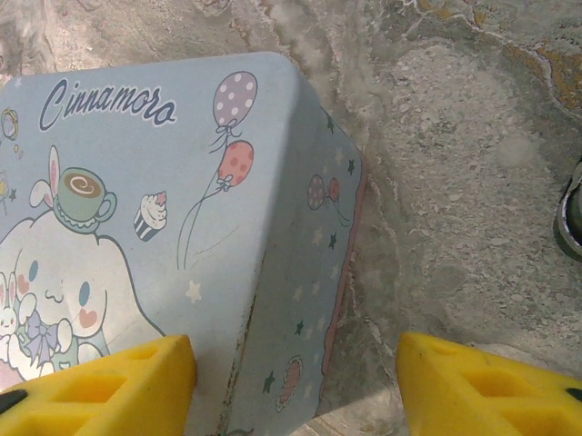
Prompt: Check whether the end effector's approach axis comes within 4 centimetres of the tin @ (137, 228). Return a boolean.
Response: false

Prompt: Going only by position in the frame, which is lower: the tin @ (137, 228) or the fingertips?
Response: the fingertips

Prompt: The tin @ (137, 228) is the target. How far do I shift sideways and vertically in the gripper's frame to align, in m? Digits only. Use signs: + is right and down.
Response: -0.050, -0.021

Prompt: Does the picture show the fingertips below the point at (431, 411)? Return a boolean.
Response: false

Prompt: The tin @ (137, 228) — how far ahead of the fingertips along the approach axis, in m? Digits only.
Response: 0.031

